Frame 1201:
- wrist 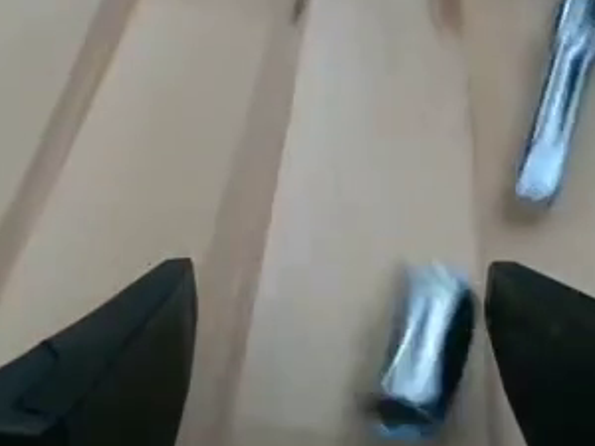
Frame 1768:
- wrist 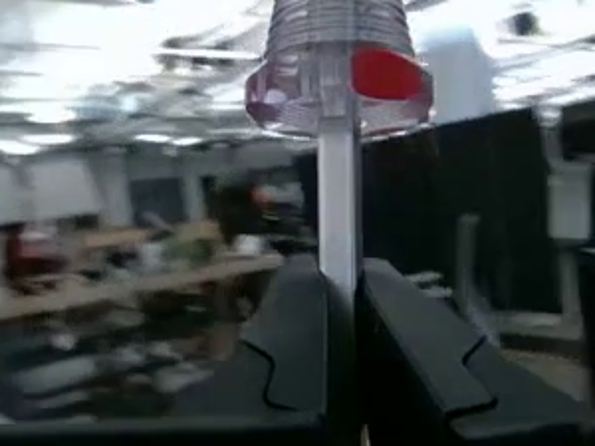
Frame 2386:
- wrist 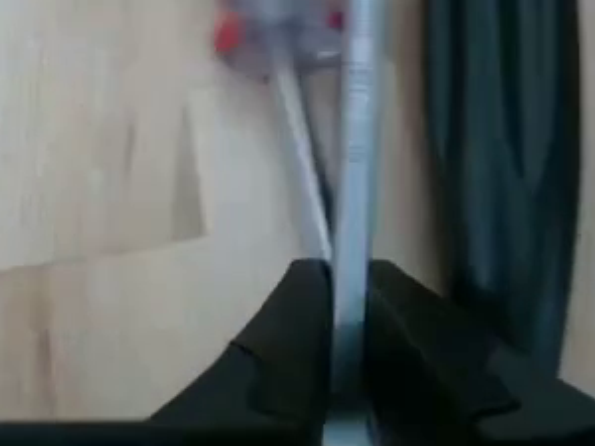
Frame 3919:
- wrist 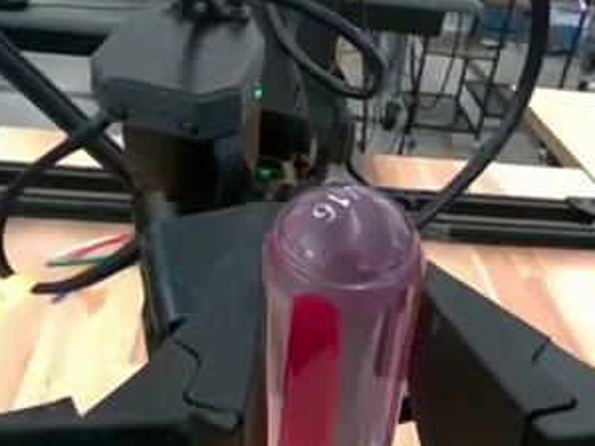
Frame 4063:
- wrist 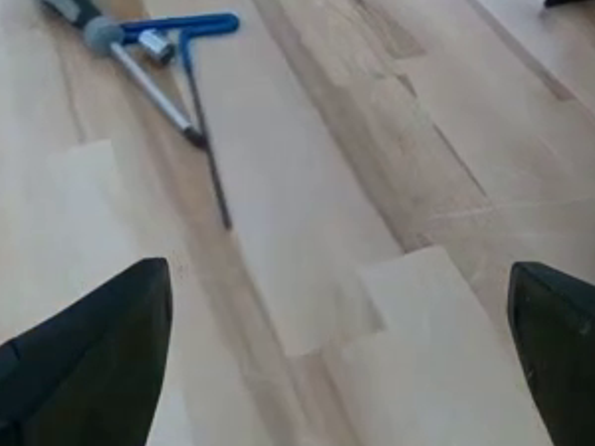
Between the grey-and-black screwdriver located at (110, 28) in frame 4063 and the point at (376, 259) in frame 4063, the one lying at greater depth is the grey-and-black screwdriver located at (110, 28) in frame 4063.
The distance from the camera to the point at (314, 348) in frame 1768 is 0.074 meters.
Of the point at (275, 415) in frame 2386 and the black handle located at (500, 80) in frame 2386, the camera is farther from the black handle located at (500, 80) in frame 2386.
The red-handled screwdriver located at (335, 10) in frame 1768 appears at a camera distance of 0.099 meters.
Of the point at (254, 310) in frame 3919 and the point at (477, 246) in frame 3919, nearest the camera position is the point at (254, 310) in frame 3919.
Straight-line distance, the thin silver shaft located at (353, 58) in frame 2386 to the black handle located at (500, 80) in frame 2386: 0.027 meters.
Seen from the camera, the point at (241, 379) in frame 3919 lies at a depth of 0.066 meters.
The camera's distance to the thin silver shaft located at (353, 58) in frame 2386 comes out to 0.121 meters.
